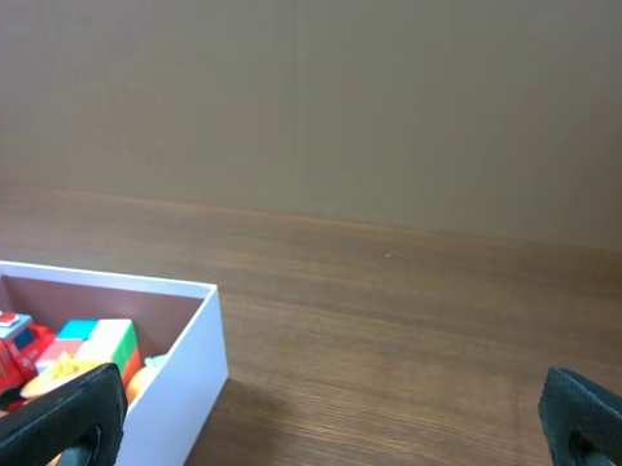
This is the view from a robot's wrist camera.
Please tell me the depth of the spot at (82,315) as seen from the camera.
35.4 cm
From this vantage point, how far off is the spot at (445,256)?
54.6 cm
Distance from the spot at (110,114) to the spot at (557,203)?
67.8 cm
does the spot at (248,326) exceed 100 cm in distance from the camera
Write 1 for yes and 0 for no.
0
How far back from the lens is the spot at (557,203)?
54.7 cm
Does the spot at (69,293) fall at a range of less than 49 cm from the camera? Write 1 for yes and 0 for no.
1
